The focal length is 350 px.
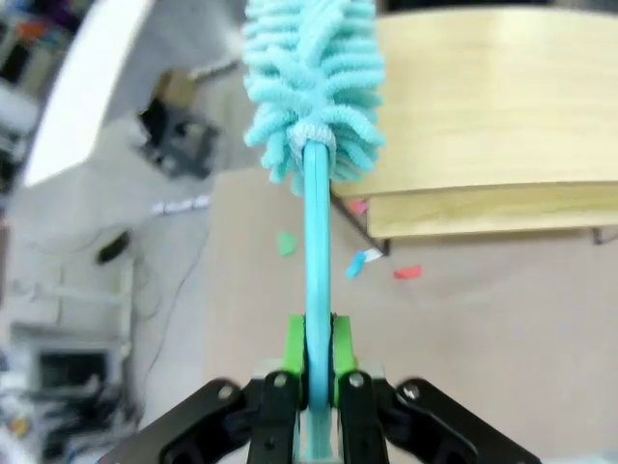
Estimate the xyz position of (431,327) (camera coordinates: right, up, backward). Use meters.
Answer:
(0.200, -0.151, -0.561)

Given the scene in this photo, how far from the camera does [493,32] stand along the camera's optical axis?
0.27 metres

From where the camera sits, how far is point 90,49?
130.0 centimetres

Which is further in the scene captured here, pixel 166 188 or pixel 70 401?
pixel 166 188

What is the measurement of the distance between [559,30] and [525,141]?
0.486 feet

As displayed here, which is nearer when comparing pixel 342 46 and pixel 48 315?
pixel 342 46

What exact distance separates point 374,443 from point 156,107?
1876 mm

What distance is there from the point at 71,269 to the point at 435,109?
9.298ft

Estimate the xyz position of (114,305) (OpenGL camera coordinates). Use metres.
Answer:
(-1.256, -0.426, -1.942)

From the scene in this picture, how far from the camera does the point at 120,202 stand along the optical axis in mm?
2208

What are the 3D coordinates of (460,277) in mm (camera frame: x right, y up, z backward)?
(249, -67, -561)

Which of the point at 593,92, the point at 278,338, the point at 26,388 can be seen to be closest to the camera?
the point at 593,92

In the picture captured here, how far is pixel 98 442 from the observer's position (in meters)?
1.45

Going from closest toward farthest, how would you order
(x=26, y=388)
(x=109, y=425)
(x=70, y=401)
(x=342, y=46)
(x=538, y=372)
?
(x=342, y=46) → (x=538, y=372) → (x=26, y=388) → (x=70, y=401) → (x=109, y=425)

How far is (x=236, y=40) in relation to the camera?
2203 millimetres

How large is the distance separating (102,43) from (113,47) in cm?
16.4

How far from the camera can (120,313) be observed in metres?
1.91

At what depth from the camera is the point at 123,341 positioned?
182.5 cm

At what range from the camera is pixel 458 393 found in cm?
52.0

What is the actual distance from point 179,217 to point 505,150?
6.416 ft

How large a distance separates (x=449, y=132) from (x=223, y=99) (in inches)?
83.08

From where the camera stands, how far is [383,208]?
0.47m

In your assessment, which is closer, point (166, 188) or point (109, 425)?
point (109, 425)
